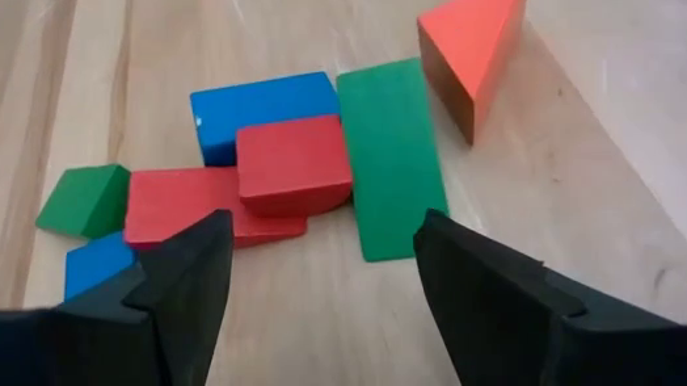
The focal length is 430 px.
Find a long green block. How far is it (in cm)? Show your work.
Location: (384, 105)
Endpoints: (377, 67), (409, 256)
Apparent span = √((409 - 377)² + (256 - 67)²) = 192 px
True span ≈ 6.5 cm
Depth = focal length × true span / apparent span = 430 × 6.5 / 192 = 14.6 cm
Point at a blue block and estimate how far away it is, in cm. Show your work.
Location: (96, 261)
Endpoints: (65, 277), (128, 246)
Apparent span = √((128 - 65)² + (277 - 246)²) = 70 px
True span ≈ 2.7 cm
Depth = focal length × true span / apparent span = 430 × 2.7 / 70 = 16.6 cm
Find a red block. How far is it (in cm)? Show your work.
Location: (294, 168)
Endpoints: (238, 175), (348, 161)
Apparent span = √((348 - 238)² + (175 - 161)²) = 111 px
True span ≈ 3.8 cm
Depth = focal length × true span / apparent span = 430 × 3.8 / 111 = 14.7 cm
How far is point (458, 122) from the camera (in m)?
0.15
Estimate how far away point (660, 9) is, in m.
0.15
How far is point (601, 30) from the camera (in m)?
0.16
